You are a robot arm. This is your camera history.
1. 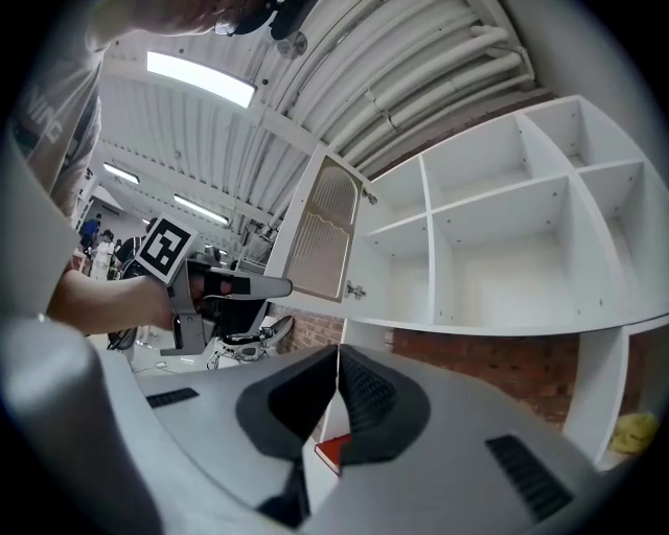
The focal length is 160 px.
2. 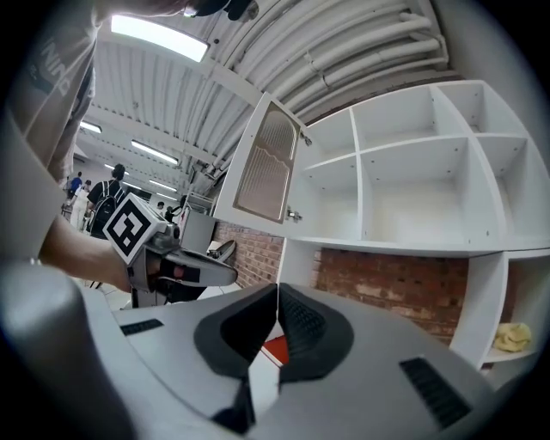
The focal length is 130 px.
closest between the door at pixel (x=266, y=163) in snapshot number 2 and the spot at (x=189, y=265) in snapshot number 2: the spot at (x=189, y=265) in snapshot number 2
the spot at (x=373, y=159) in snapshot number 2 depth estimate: 38.4 cm
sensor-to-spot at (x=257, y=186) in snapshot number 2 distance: 44.1 cm
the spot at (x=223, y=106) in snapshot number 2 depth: 140.2 cm
